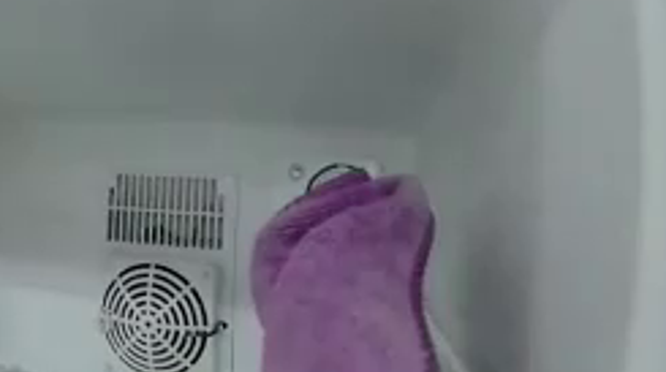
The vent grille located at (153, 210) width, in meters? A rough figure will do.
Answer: approx. 0.05 meters
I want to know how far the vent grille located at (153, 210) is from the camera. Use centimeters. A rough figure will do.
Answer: approx. 28 centimeters
